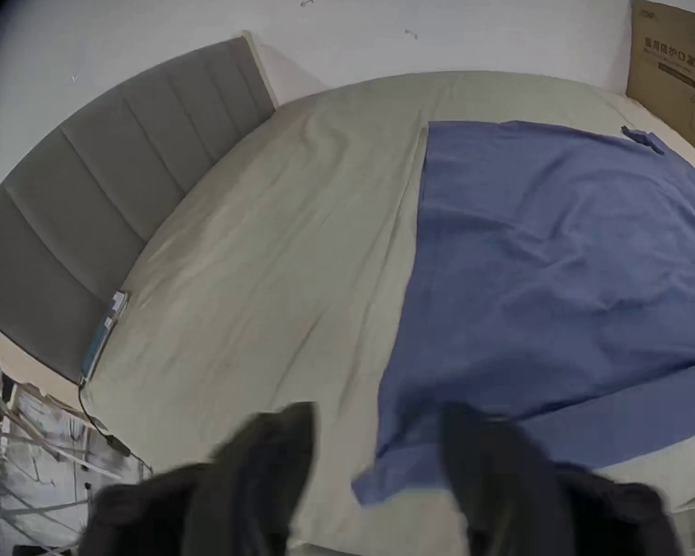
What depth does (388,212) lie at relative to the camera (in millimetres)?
272

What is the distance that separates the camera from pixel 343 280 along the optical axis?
0.231m

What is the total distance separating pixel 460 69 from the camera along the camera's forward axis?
0.718m

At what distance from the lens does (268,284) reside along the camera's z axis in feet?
0.845

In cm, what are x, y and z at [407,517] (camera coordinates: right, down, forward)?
(2.9, 13.3, 10.3)

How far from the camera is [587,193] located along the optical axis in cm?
21.2

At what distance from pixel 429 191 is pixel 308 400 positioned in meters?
0.242

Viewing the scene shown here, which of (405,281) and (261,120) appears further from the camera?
(261,120)

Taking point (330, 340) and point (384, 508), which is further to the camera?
point (330, 340)

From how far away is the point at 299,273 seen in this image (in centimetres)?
25.4

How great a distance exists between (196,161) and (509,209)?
717 mm

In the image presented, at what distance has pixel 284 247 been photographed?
0.287 meters

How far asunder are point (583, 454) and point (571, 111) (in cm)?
64.5

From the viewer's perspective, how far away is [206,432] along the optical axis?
17.7 centimetres

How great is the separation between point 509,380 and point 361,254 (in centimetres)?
16.4

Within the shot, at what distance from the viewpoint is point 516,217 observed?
219 millimetres

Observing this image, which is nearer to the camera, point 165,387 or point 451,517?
point 451,517

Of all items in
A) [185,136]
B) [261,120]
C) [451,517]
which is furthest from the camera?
[261,120]

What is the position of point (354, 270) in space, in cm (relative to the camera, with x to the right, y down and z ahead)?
(0.6, -0.6, 23.5)

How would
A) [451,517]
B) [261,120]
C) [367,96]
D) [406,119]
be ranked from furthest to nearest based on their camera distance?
1. [261,120]
2. [367,96]
3. [406,119]
4. [451,517]

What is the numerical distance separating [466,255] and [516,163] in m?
0.183

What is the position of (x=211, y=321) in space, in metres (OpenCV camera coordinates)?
(-0.143, 0.043, 0.253)

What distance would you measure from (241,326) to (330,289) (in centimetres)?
9.2
